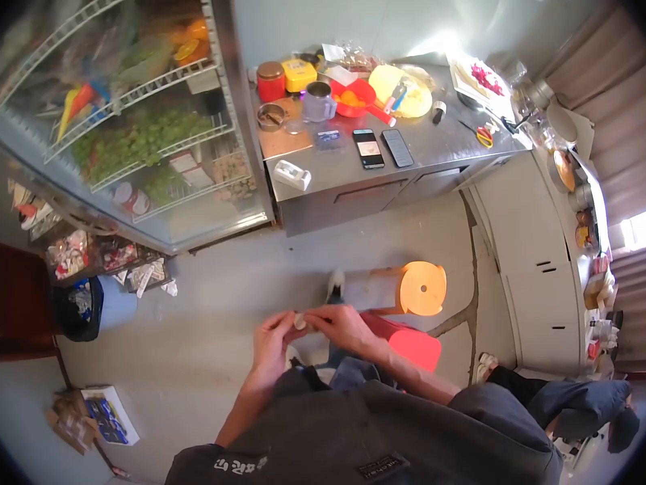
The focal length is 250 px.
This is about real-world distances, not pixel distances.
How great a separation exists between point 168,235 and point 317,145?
2.875ft

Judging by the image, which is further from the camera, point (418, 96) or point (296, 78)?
point (418, 96)

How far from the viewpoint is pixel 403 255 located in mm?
1664

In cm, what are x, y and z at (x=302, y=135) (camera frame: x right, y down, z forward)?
(-7.0, -36.8, 80.3)

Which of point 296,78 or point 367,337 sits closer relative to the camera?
point 367,337

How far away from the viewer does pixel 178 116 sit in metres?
0.504

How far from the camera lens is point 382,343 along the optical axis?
1.367 feet

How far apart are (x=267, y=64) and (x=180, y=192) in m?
0.556

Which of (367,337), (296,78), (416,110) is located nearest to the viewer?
(367,337)

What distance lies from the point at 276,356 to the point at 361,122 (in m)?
0.871

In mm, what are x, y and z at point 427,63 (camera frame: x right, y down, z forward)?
(548, -924, 957)

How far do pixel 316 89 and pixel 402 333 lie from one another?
1037 millimetres

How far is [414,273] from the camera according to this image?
1099 mm

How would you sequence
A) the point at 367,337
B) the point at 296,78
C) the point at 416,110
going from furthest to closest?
the point at 416,110 → the point at 296,78 → the point at 367,337

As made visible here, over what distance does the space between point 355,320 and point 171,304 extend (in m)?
1.353

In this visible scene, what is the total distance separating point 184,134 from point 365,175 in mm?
572

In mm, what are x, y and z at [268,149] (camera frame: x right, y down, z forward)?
(-179, -308, 771)

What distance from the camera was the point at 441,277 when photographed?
1.125m

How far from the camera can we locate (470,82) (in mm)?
782

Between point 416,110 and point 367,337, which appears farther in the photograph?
point 416,110

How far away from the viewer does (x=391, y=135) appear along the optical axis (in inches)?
32.88

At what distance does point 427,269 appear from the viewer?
110.9 centimetres

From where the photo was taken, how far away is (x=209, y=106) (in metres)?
1.272
